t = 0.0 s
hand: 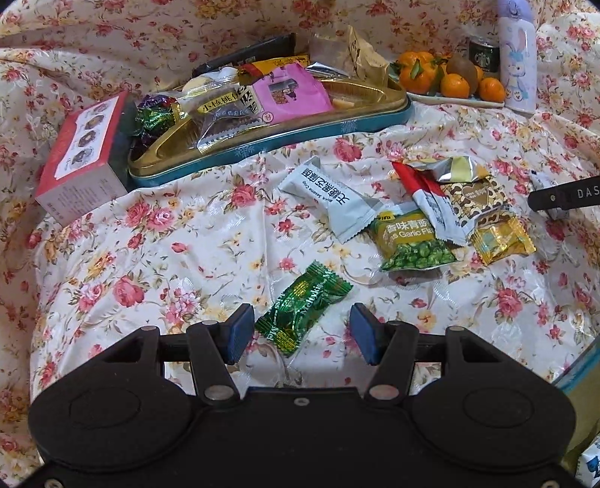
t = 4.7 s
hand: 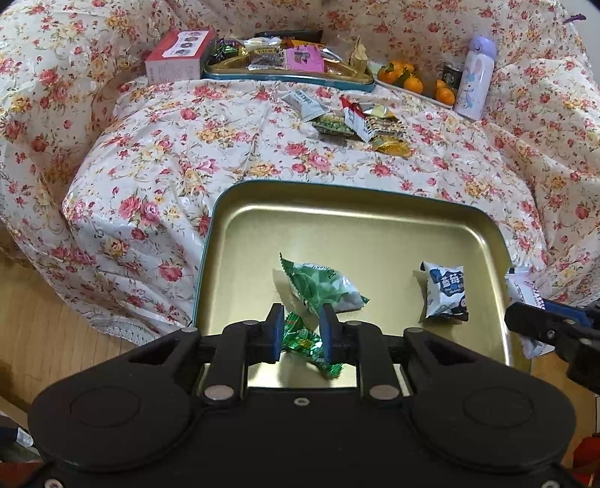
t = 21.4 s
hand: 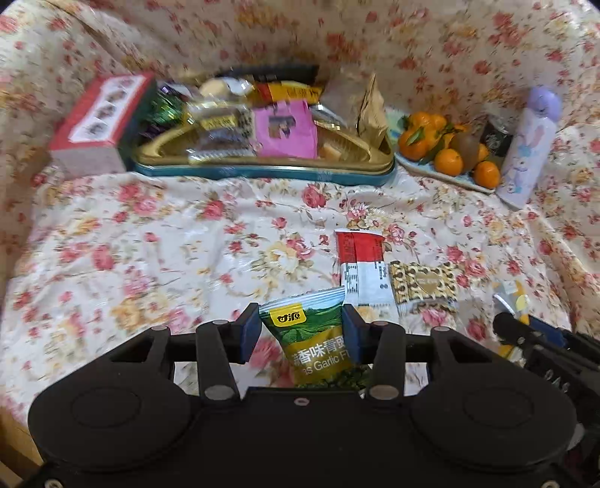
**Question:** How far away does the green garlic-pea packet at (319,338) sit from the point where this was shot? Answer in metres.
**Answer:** about 0.135 m

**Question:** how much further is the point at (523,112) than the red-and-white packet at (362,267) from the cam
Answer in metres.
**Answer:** about 0.041 m

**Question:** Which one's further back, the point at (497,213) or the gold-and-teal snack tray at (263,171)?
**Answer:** the point at (497,213)

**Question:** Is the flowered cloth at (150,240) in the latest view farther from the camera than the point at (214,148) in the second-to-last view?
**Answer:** no

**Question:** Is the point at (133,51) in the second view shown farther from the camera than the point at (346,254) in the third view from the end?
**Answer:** yes

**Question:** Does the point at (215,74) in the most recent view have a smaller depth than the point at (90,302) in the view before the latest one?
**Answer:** yes

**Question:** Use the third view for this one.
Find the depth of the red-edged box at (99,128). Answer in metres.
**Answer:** about 0.226 m

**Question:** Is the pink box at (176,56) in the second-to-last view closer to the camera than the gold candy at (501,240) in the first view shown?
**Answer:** no

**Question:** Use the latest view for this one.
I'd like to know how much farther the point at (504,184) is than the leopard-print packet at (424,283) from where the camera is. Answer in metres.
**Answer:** about 0.105 m

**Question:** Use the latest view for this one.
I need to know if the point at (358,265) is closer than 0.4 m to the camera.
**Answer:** yes

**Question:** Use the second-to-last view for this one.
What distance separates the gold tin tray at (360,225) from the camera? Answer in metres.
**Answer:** about 0.284 m

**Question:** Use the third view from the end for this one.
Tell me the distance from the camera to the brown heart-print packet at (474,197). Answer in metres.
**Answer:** about 0.190 m

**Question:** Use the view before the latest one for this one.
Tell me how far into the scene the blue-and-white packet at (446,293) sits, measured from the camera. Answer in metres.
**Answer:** about 0.229 m

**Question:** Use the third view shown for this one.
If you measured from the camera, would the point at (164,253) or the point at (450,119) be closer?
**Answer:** the point at (164,253)

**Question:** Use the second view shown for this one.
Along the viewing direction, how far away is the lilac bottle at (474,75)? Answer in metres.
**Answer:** about 0.420 m

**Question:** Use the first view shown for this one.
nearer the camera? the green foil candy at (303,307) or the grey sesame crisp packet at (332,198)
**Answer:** the green foil candy

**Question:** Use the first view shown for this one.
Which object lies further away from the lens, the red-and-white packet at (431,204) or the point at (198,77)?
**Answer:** the point at (198,77)

